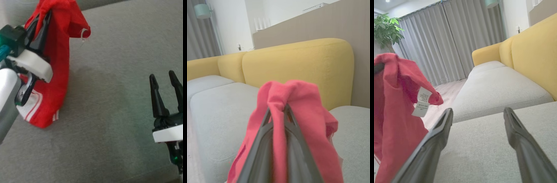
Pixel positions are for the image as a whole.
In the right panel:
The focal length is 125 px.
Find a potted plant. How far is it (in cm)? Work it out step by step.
Location: (381, 30)
Opposite edges: (376, 42), (392, 17)
Apparent size = sqrt((392 - 376)**2 + (42 - 17)**2) = 30 px
True size ~ 67.5 cm
Distance = focal length * true size / apparent size = 125 * 67.5 / 30 = 281.2 cm
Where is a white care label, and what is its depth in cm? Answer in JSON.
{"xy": [421, 104], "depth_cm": 24.6}
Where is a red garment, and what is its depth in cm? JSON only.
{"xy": [389, 114], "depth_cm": 21.6}
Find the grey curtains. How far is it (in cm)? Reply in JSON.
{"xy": [445, 43], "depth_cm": 342.1}
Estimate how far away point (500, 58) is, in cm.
261.6
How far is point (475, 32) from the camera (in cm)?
327.4
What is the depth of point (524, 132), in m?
0.079
